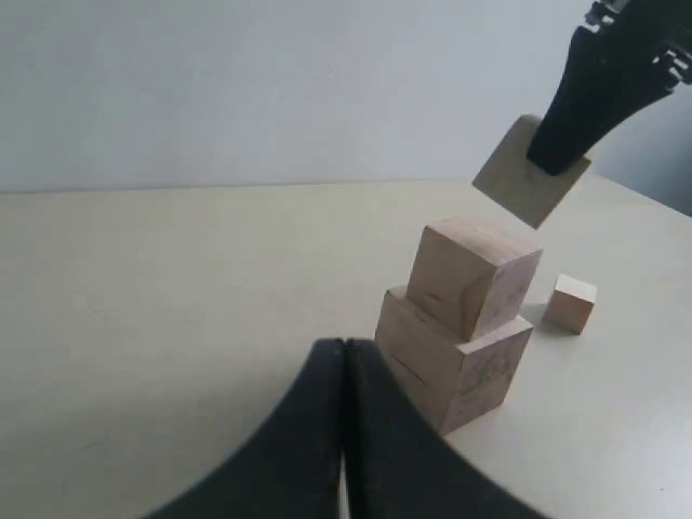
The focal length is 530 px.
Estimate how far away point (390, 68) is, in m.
0.768
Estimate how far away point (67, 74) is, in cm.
59.4
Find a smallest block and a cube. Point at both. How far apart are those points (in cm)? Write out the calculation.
Smallest block: pixel (573, 300), depth ≈ 52.2 cm
Cube: pixel (471, 275), depth ≈ 35.1 cm
Offset in the image plane ≈ 14.4 cm
Depth offset = 52.2 − 35.1 = 17.1 cm
Distance = √(offset in the image plane² + depth offset²) = √(14.4² + 17.1²) = 22.4 cm
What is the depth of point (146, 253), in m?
0.549
